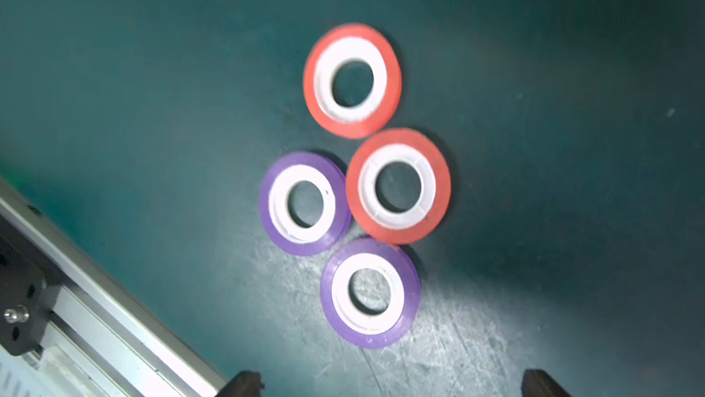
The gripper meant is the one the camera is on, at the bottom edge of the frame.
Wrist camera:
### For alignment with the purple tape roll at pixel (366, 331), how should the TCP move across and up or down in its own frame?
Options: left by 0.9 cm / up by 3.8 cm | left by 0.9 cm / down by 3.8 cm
left by 0.9 cm / down by 3.8 cm

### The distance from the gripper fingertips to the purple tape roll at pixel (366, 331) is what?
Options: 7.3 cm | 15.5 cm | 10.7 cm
7.3 cm

